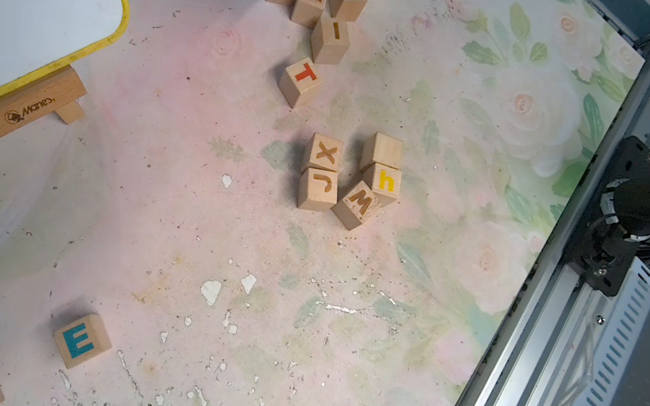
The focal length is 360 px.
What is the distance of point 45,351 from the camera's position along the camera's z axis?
24.8cm

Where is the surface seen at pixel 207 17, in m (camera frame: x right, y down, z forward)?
(-0.124, -0.179, 0.368)

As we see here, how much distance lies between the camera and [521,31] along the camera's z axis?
529 millimetres

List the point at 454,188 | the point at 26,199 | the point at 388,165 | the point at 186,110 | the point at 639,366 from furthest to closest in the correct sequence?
the point at 639,366 > the point at 454,188 > the point at 388,165 > the point at 186,110 > the point at 26,199

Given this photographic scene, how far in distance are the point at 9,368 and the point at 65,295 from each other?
0.064m

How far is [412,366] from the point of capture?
0.360 m

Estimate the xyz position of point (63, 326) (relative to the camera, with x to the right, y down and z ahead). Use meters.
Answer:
(-0.213, 0.094, 0.256)

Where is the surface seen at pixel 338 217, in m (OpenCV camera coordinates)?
(0.010, 0.016, 0.368)

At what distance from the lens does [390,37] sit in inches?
17.61

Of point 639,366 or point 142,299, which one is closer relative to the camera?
point 142,299

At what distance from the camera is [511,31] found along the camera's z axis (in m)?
0.522

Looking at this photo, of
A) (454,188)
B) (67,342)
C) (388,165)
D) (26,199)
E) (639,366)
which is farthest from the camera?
(639,366)

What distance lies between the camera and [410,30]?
461 mm

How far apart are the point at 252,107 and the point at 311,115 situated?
0.207ft

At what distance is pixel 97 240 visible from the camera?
280mm

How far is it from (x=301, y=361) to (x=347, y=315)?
0.197ft

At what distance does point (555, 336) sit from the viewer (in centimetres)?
42.8

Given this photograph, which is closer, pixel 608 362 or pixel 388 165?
pixel 388 165

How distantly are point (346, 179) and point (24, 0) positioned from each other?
0.969ft

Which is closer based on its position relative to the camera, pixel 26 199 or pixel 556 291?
pixel 26 199

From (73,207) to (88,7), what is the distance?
0.489 feet

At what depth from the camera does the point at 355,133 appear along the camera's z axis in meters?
0.398

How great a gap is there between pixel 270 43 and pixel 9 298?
1.084 feet
